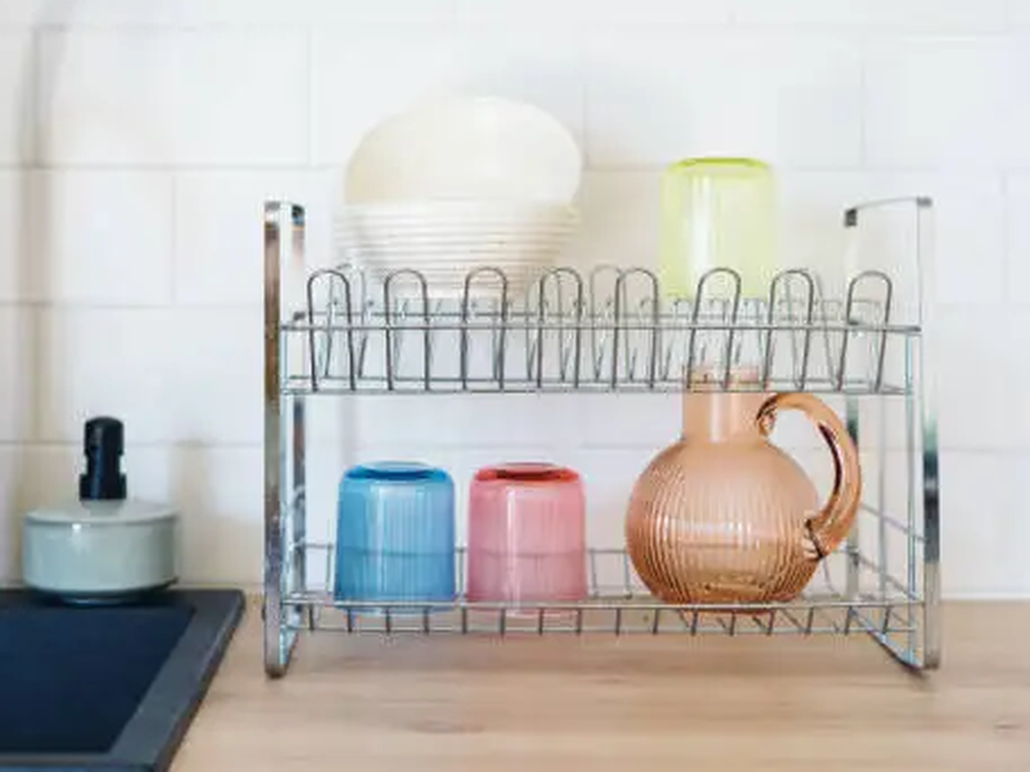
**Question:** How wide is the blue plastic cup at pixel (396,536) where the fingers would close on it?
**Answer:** A grasp on the blue plastic cup at pixel (396,536) requires a jaw opening of about 0.07 m.

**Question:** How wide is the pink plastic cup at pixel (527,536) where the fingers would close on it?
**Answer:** A grasp on the pink plastic cup at pixel (527,536) requires a jaw opening of about 0.08 m.

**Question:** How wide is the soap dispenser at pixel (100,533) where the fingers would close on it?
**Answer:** A grasp on the soap dispenser at pixel (100,533) requires a jaw opening of about 0.10 m.

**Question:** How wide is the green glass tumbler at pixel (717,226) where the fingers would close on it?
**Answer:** A grasp on the green glass tumbler at pixel (717,226) requires a jaw opening of about 0.08 m.

